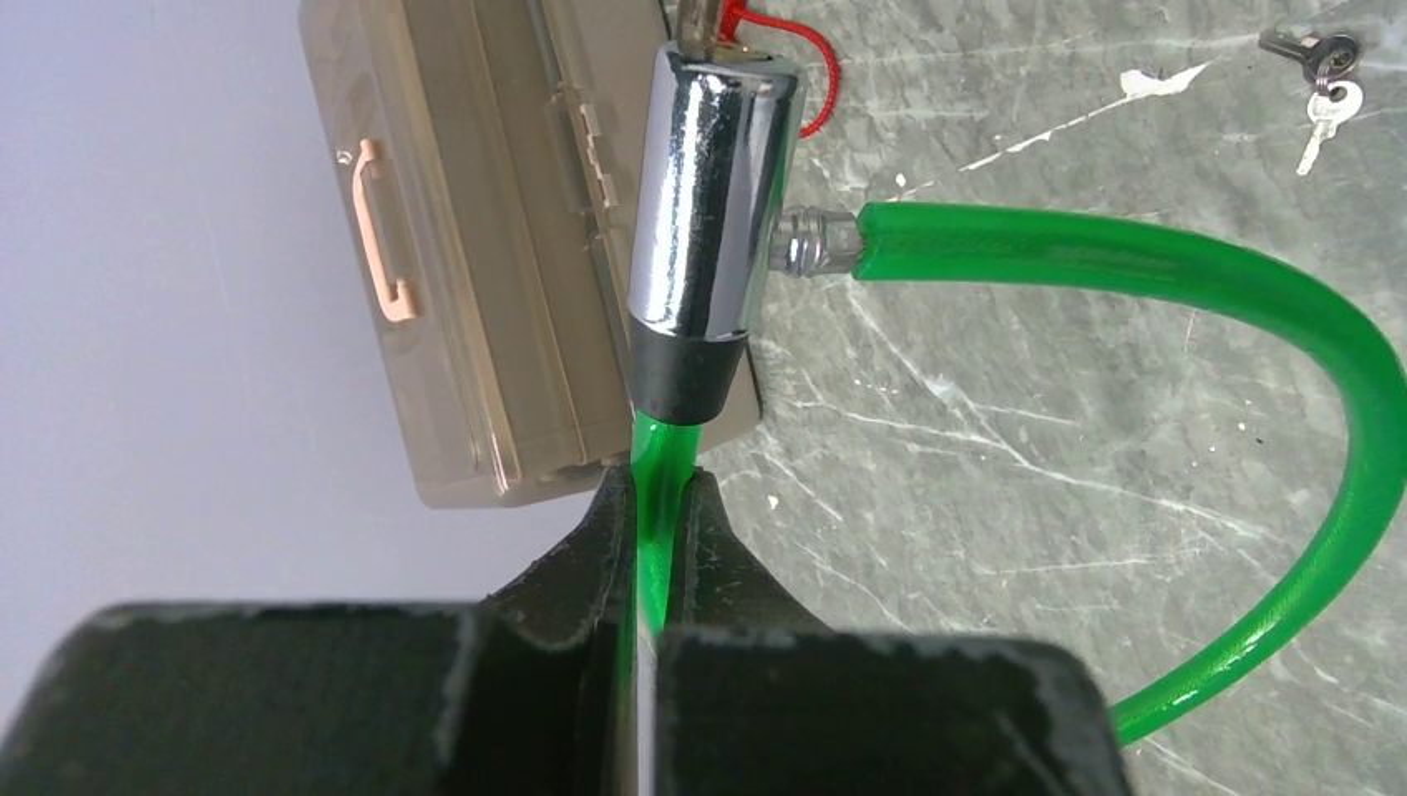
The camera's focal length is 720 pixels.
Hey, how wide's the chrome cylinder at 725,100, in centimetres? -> 2.2 centimetres.
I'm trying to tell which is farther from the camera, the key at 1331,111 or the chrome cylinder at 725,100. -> The key.
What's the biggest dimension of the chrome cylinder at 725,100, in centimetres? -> 4.5 centimetres.
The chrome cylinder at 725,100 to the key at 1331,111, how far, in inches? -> 11.3 inches.
